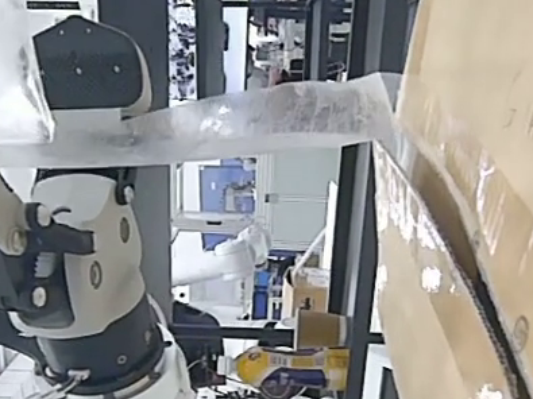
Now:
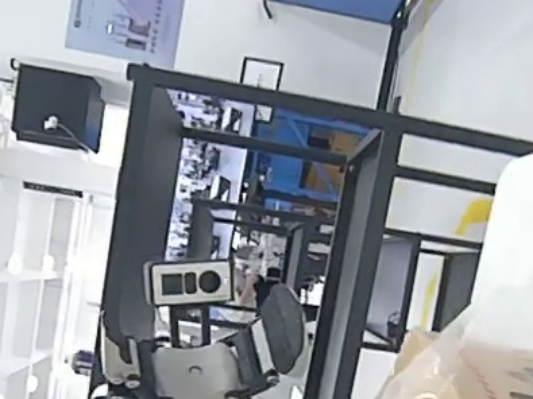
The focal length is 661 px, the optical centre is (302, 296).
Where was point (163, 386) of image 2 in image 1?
moved
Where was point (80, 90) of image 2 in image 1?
out of view
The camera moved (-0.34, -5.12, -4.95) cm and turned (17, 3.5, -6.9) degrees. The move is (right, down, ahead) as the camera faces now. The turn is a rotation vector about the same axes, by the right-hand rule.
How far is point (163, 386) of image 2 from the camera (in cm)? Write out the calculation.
In image 1: it moved, so can't triangulate
Depth by eye ≈ 41.9 cm
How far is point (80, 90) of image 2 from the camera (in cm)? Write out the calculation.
In image 1: out of view, so can't triangulate
Depth by eye ≈ 318.8 cm
